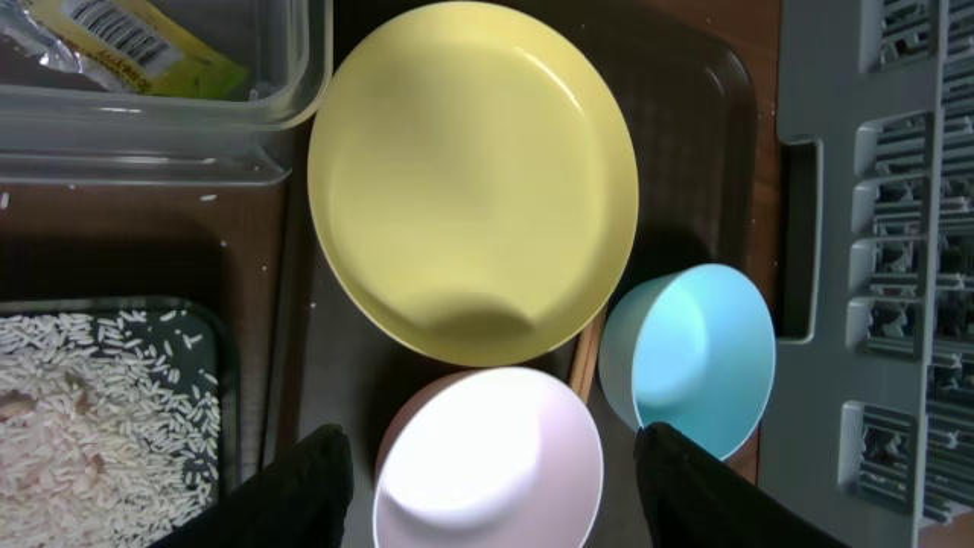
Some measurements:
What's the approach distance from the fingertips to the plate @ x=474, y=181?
19.4 cm from the fingertips.
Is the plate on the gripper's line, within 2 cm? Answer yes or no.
Yes.
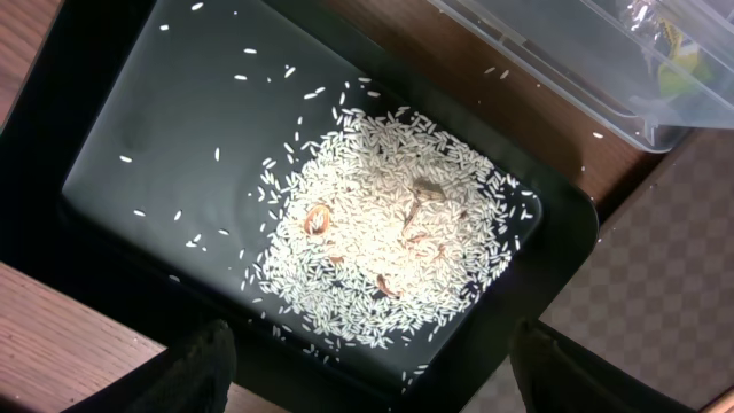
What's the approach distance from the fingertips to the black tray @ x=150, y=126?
13.4 cm from the fingertips.
